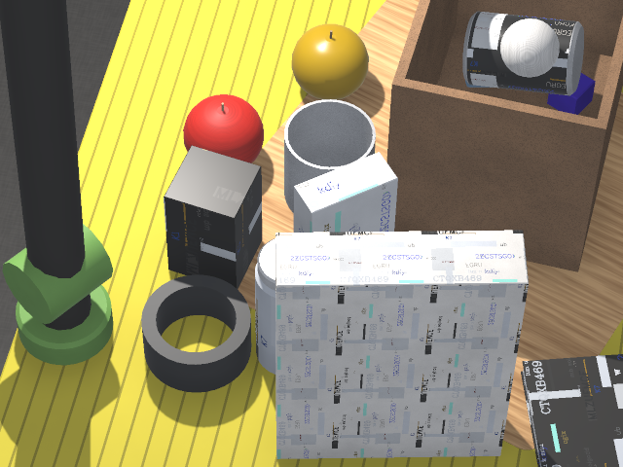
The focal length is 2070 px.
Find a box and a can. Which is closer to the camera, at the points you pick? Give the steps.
Box: at (396, 341), depth ≈ 176.4 cm
Can: at (494, 68), depth ≈ 204.5 cm
Depths: 176.4 < 204.5
Closer to the camera: box
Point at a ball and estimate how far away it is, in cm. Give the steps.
Location: (530, 48)
Opposite edges: (500, 47), (559, 47)
Size in pixels = 559 - 500 = 59 px
Physical size ≈ 5.6 cm
Depth = focal length · physical size / size in pixels = 2070 · 5.6 / 59 = 196.5 cm
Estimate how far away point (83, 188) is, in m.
2.106
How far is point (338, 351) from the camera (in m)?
1.774
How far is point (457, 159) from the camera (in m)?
1.962
